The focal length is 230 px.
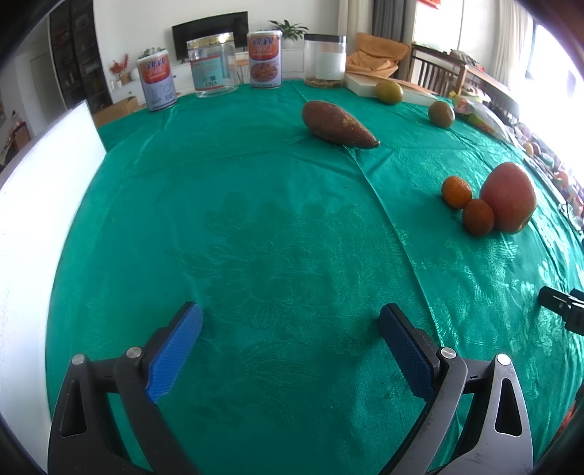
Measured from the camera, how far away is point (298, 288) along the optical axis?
0.124 meters

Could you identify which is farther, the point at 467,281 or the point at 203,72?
the point at 203,72

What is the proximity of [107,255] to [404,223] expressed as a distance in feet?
0.756

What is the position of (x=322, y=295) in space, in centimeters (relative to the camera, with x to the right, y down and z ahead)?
(1.9, 2.9, 12.1)

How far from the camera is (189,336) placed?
94mm

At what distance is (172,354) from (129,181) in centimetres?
20.2

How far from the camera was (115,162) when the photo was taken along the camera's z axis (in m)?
0.220

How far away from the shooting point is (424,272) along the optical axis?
0.127 m

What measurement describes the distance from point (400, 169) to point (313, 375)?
0.639 ft

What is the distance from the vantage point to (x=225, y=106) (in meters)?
0.300

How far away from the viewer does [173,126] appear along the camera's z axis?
0.870 feet

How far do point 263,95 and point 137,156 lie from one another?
22.9 centimetres

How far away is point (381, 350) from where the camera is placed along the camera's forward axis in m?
0.101

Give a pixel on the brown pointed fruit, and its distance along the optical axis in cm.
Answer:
(338, 126), 19.4 cm

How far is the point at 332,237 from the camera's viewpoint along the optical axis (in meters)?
0.145

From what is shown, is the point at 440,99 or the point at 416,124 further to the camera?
the point at 440,99

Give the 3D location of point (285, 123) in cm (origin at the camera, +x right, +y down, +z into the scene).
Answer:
(-0.4, -14.5, 24.9)

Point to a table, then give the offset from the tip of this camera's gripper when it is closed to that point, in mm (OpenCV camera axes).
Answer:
[256, 219], offset (-23, -50, 24)

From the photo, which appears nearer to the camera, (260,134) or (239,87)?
(260,134)
